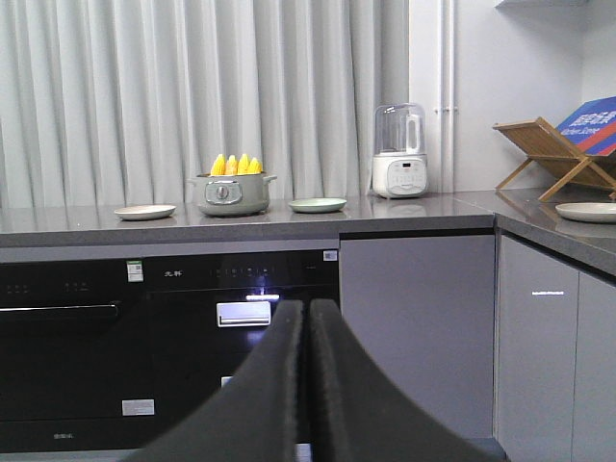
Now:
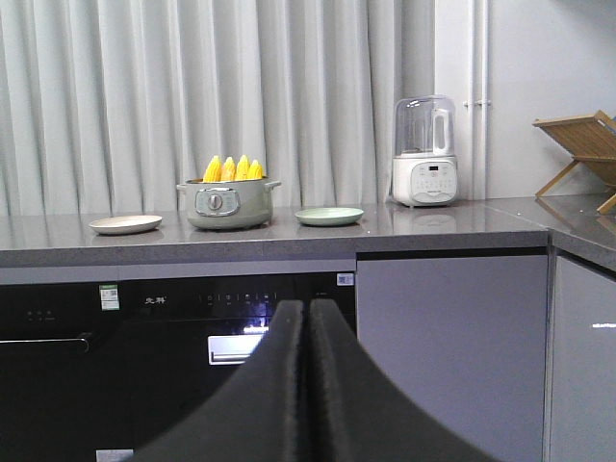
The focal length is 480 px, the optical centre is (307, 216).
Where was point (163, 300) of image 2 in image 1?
[179, 273]
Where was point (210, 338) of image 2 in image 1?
[218, 304]
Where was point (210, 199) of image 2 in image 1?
[218, 190]
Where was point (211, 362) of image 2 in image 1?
[219, 325]
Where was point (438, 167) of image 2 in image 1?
[410, 164]
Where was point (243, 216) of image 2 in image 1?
[245, 204]
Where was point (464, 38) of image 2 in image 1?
[434, 52]
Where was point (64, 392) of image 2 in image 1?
[95, 350]
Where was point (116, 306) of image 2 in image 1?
[141, 278]
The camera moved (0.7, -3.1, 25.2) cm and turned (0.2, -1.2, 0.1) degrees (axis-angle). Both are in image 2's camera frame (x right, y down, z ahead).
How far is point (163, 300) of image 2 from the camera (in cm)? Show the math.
In image 1: (179, 273)
Lens distortion: small
Without the rotation = (179, 273) rotated by (-0.2, 1.2, -0.1) degrees = (190, 275)
Disparity in x = 190 - 163 = 27 px
Pixels from centre = 190 - 307 = -117 px
Depth = (focal length · move right - pixels from centre · move ahead) / disparity = (480 · 0.7 - (-117) · 25.2) / 27 = (336 - (-2948.4)) / 27 = 3284.4 / 27 = 121.6 cm
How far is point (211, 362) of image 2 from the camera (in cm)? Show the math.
In image 1: (219, 325)
Lens distortion: small
Without the rotation = (219, 325) rotated by (-0.2, 1.2, -0.1) degrees = (229, 327)
Disparity in y = 327 - 362 = -35 px
Pixels from centre = 327 - 216 = 111 px
Depth = (focal length · move down - pixels from centre · move ahead) / disparity = (480 · (-3.1) - 111 · 25.2) / (-35) = (-1488 - 2797.2) / (-35) = -4285.2 / (-35) = 122.4 cm
